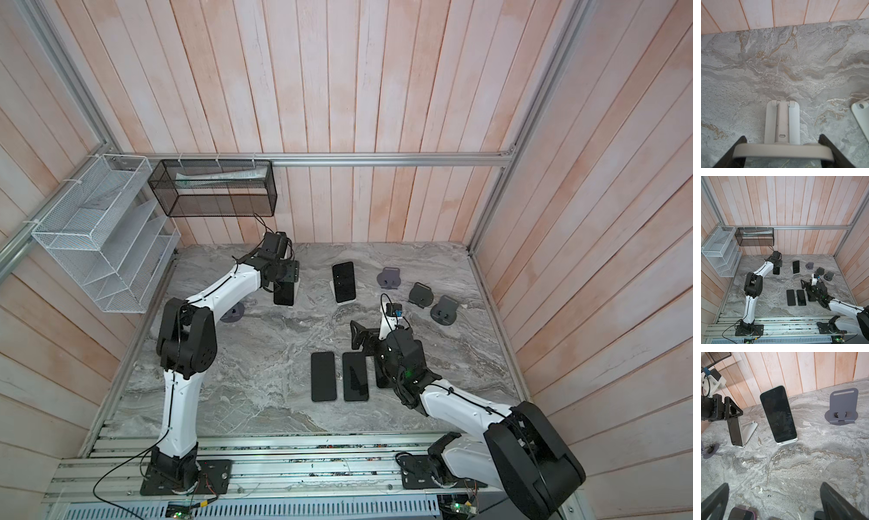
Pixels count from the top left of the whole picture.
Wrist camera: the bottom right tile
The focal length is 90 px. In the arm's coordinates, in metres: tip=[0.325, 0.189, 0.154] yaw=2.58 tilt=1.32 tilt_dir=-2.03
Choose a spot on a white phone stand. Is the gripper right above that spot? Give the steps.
White phone stand: pixel (748, 430)
Going straight down, the gripper lands at: (801, 514)
Offset right in the image ≈ -0.175 m
Offset up in the image ≈ 0.297 m
Image right, in the arm's axes = (cos(yaw), sin(yaw)) = (cos(2.58), sin(2.58)) = (-0.846, 0.533)
Image up, in the arm's axes = (-sin(yaw), cos(yaw)) = (-0.533, -0.846)
Move = offset right × image right + offset up × image up = -0.175 × (-0.846, 0.533) + 0.297 × (-0.533, -0.846) = (-0.010, -0.345) m
Target = tip + move = (0.325, 0.189) + (-0.010, -0.345) = (0.315, -0.156) m
Distance to move = √((-0.010)² + (-0.345)²) = 0.345 m
Lined up (within 0.02 m)? 0.345 ≥ 0.02, so no
